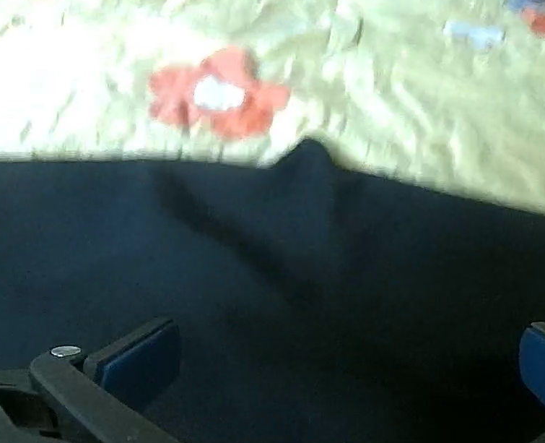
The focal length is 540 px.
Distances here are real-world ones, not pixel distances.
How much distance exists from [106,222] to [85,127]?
10.7cm

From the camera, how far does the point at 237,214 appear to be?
9.17 inches

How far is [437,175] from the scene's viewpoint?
0.30 m

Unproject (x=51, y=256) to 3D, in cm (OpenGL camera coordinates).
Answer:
(-9.0, -1.4, -20.6)

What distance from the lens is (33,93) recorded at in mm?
328

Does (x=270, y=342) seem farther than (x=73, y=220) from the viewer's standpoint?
No

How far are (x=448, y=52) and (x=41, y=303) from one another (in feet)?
1.27

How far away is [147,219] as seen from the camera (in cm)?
22.6

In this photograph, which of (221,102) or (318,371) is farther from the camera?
(221,102)

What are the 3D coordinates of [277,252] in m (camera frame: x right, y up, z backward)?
(0.002, -0.012, -0.219)

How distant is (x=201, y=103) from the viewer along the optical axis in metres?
0.34

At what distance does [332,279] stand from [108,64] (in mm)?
245

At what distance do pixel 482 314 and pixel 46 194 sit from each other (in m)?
0.20

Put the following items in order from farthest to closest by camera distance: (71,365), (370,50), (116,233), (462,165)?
(370,50) → (462,165) → (116,233) → (71,365)

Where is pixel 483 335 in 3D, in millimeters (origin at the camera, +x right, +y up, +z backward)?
(81, -46, -199)

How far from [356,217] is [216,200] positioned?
0.06m

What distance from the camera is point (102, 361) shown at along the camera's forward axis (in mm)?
104

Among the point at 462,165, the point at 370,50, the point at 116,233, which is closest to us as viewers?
the point at 116,233

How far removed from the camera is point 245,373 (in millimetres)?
182

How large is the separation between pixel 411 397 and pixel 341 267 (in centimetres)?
5.9

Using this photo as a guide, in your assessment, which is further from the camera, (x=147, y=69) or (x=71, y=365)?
(x=147, y=69)

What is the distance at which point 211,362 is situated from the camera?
182 millimetres

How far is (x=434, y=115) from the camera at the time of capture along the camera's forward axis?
1.155ft
